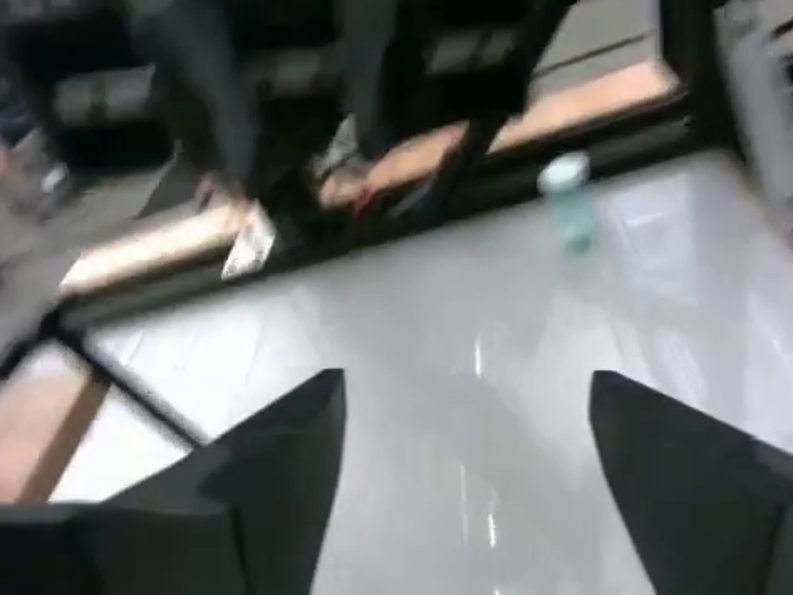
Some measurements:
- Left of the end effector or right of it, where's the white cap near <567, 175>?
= right
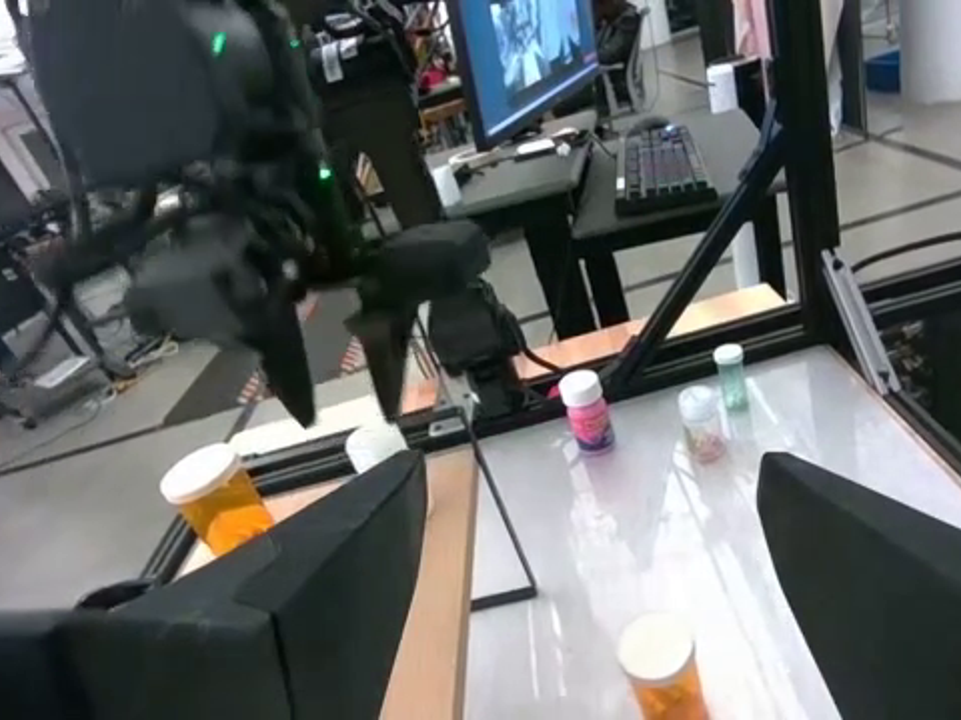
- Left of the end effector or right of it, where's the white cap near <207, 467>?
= left
